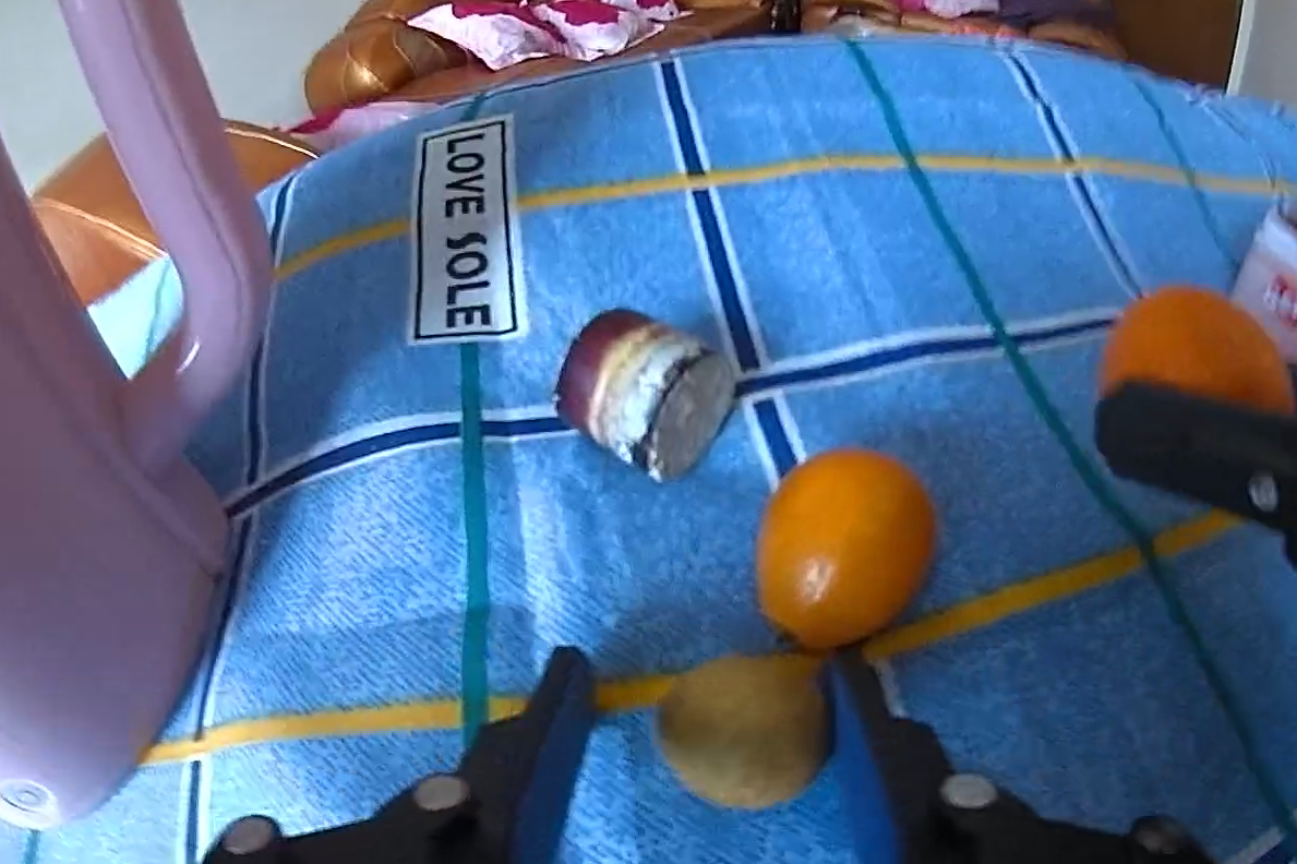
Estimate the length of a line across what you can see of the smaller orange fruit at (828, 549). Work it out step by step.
Actual span ≈ 3.4 cm
Endpoints: (757, 549), (933, 549)
Span in the image = 933 − 757 = 176 px
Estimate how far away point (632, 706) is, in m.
0.12
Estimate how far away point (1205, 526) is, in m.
0.14
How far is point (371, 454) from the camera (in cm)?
16.3
